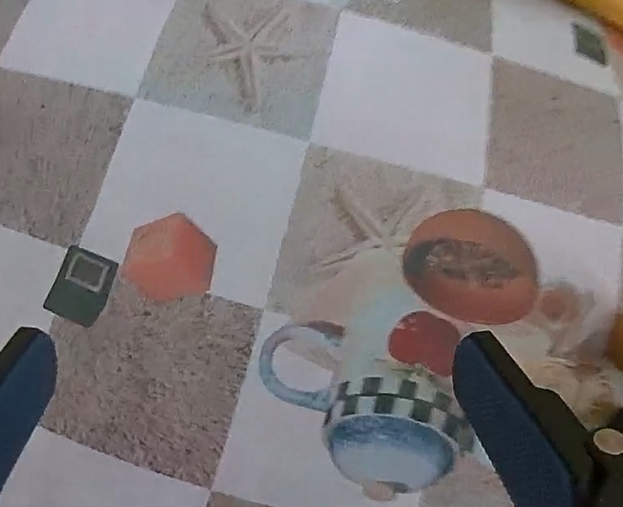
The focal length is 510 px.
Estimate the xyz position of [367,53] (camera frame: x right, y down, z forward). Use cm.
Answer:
(2.4, -7.9, 19.2)

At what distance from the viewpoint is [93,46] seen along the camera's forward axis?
180 mm

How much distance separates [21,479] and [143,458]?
0.148 feet

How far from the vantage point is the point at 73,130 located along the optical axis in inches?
6.76

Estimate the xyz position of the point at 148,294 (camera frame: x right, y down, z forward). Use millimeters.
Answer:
(-53, 15, 162)

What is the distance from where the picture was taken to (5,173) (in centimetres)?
16.5

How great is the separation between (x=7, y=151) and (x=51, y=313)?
67mm

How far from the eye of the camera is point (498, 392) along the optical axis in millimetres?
95

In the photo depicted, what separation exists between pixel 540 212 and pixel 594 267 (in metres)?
0.032

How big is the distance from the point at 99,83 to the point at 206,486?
15.2 cm

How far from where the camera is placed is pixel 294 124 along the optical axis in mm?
182

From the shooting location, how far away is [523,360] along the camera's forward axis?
17.0 cm

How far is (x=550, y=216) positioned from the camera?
183mm

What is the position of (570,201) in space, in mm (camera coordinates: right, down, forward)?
(104, -18, 185)

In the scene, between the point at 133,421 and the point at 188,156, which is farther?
the point at 188,156

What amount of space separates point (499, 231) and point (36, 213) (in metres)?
0.169

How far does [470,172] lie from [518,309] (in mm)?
54

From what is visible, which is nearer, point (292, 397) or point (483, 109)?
point (292, 397)

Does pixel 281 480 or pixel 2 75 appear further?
pixel 2 75

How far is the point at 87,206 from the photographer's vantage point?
167 mm

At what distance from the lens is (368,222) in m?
0.176
